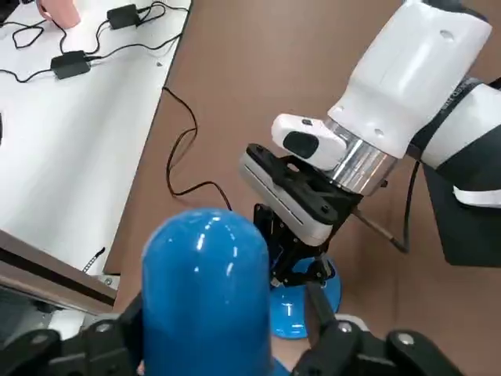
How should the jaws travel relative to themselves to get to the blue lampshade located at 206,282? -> Left 0.7 centimeters, up 2.4 centimeters and back 4.5 centimeters.
